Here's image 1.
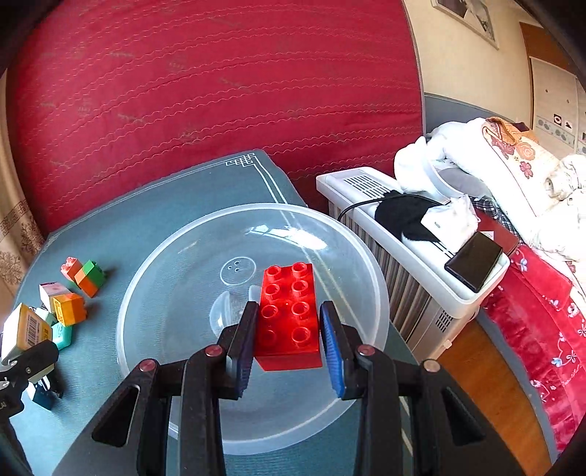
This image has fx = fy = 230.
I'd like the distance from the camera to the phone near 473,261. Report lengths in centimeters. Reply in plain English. Relative to the camera, the phone near 473,261 sits at a depth of 30 cm.
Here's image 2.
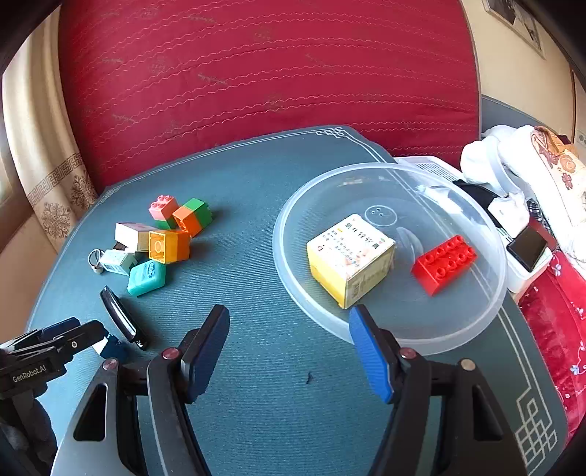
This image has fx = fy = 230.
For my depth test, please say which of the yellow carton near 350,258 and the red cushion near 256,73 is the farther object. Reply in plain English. Between the yellow carton near 350,258 and the red cushion near 256,73, the one lying at greater depth is the red cushion.
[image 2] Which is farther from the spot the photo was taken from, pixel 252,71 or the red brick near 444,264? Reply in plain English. Of the two, pixel 252,71 and the red brick near 444,264, the farther is pixel 252,71.
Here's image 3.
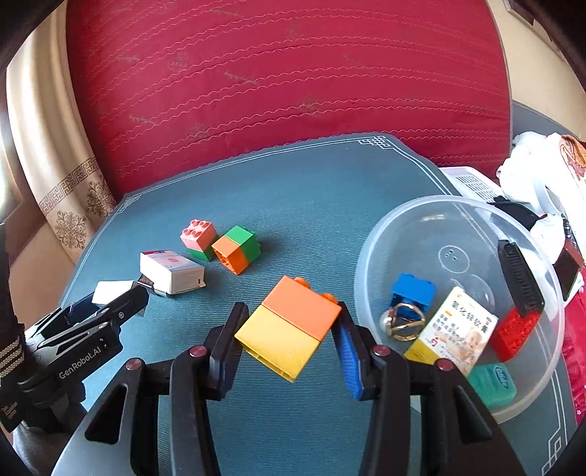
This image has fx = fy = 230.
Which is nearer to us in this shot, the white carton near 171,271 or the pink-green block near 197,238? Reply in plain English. The white carton near 171,271 and the pink-green block near 197,238 differ in depth, and the closer of them is the white carton.
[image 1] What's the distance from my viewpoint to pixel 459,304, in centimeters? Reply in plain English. The estimated depth of pixel 459,304 from the camera is 26 cm.
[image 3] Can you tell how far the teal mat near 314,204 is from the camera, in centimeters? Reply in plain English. In camera coordinates, the teal mat near 314,204 has a depth of 31 cm.
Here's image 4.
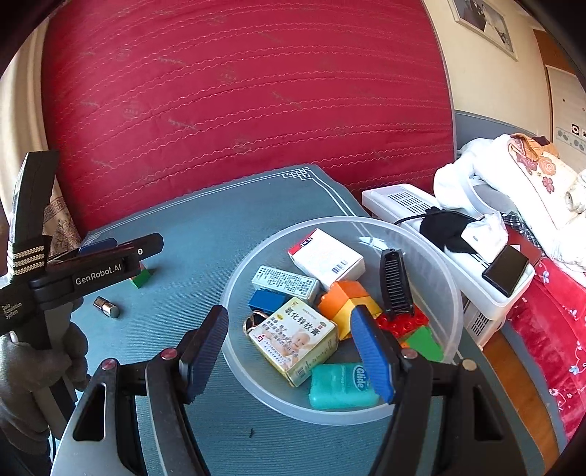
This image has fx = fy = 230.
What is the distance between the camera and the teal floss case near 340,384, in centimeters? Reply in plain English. Seen from the camera, the teal floss case near 340,384 lies at a depth of 14 cm.
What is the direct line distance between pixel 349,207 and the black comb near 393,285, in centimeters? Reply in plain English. Pixel 349,207 and the black comb near 393,285 are 22 cm apart.
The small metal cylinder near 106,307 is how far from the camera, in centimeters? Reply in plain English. The depth of the small metal cylinder near 106,307 is 24 cm.
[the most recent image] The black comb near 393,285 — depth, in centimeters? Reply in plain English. In camera coordinates, the black comb near 393,285 has a depth of 18 cm.
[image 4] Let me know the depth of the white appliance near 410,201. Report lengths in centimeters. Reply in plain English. The white appliance near 410,201 has a depth from the camera of 58 cm.
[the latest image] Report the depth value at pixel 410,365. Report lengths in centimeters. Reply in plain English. The distance between the lens and pixel 410,365 is 7 cm.
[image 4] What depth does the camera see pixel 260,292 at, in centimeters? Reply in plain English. Seen from the camera, pixel 260,292 lies at a depth of 21 cm.
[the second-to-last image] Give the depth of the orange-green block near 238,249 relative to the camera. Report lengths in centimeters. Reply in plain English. Relative to the camera, the orange-green block near 238,249 sits at a depth of 23 cm.
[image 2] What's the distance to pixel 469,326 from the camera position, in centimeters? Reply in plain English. The scene depth at pixel 469,326 is 11 cm.
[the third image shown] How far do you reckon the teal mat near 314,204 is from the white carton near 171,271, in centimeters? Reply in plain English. The 3D distance between the teal mat near 314,204 and the white carton near 171,271 comes to 20 cm.
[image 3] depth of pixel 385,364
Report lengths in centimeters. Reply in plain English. The camera is separated from pixel 385,364 by 7 cm.
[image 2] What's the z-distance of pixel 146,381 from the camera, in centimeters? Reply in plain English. The picture puts pixel 146,381 at a depth of 6 cm.
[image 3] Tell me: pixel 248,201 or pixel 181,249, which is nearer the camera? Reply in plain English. Between pixel 248,201 and pixel 181,249, the one that comes first in depth is pixel 181,249.
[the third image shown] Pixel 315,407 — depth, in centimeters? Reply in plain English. Pixel 315,407 lies at roughly 13 cm from the camera.
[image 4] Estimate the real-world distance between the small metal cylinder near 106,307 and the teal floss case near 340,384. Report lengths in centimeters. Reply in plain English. The distance separating the small metal cylinder near 106,307 and the teal floss case near 340,384 is roughly 32 cm.
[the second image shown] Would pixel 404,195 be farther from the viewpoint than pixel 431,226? Yes.
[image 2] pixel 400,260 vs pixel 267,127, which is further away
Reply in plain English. Between pixel 267,127 and pixel 400,260, the one that lies farther from the camera is pixel 267,127.
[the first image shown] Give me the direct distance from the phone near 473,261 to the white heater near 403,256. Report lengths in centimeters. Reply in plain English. As the crow flies, the phone near 473,261 to the white heater near 403,256 is 14 cm.
